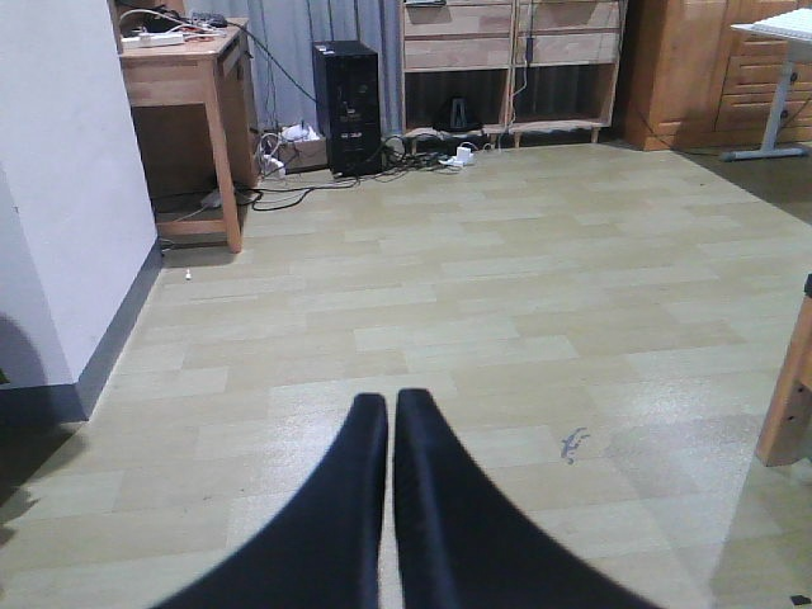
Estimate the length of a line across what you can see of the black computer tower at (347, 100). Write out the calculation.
True size ≈ 66.0 cm
Opposite edges: (344, 40), (351, 174)
Size in the image = sqrt((351 - 344)^2 + (174 - 40)^2) = 134 px
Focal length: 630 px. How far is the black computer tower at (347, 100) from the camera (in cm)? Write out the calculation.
Distance from the camera = focal length * true size / size in the image = 630 * 66.0 / 134 = 310.3 cm
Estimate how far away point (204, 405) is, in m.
1.56
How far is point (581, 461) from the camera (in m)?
1.36
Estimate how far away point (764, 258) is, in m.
2.23
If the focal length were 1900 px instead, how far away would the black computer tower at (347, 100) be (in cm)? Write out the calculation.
Distance from the camera = focal length * true size / size in the image = 1900 * 66.0 / 134 = 935.8 cm
